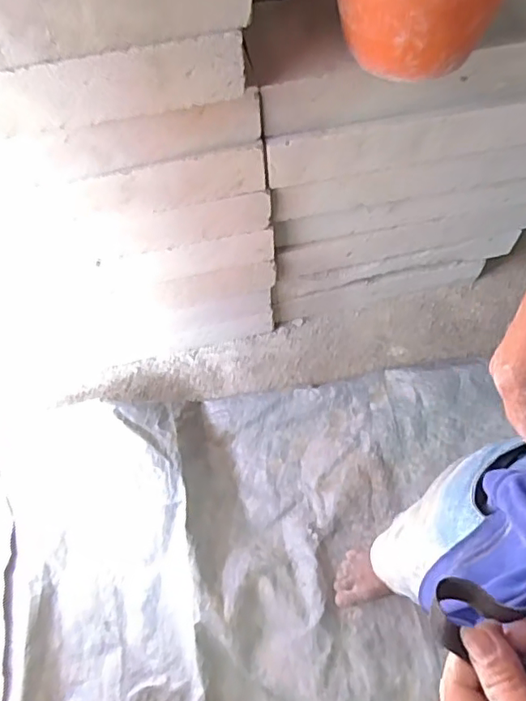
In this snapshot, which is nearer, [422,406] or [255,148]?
[255,148]

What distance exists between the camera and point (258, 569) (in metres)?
1.156

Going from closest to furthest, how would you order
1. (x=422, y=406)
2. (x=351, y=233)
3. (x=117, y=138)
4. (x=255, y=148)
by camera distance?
(x=117, y=138) < (x=255, y=148) < (x=351, y=233) < (x=422, y=406)

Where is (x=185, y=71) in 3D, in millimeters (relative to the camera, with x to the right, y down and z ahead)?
(-102, -368, 728)

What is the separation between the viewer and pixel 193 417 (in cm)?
128.6

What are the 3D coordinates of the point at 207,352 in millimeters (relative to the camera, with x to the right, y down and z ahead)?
(-138, 4, 1398)

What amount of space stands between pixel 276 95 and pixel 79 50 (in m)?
0.288

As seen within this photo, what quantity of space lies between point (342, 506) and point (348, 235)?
0.567 meters

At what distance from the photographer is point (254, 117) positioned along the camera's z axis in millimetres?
845

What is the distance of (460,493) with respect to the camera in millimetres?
492

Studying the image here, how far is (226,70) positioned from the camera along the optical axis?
2.423 feet

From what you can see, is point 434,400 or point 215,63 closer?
point 215,63

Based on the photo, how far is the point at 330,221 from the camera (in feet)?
3.612

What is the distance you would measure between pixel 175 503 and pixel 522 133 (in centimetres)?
96.5

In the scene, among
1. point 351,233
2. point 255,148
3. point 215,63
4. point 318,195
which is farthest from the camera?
point 351,233

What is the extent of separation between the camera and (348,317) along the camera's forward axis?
4.736 ft

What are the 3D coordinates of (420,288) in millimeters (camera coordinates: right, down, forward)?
(397, -159, 1407)

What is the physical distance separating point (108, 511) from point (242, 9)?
969 mm

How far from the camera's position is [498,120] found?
0.939m

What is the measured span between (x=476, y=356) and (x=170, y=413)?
2.433ft

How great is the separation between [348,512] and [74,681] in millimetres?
622

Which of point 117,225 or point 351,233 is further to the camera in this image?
point 351,233

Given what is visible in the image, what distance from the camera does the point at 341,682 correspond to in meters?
1.050
